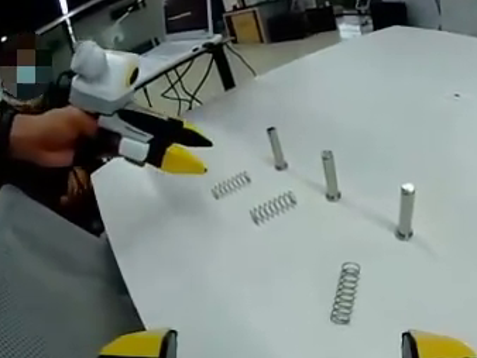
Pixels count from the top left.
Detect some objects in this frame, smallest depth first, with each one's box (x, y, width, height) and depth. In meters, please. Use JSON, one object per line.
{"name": "metal spring", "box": [330, 262, 30, 62], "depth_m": 0.240}
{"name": "metal pin", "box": [395, 183, 20, 58], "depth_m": 0.257}
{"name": "metal pin", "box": [322, 151, 20, 51], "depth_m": 0.320}
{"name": "metal spring", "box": [250, 192, 46, 34], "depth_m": 0.340}
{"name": "metal spring", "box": [212, 171, 39, 28], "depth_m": 0.389}

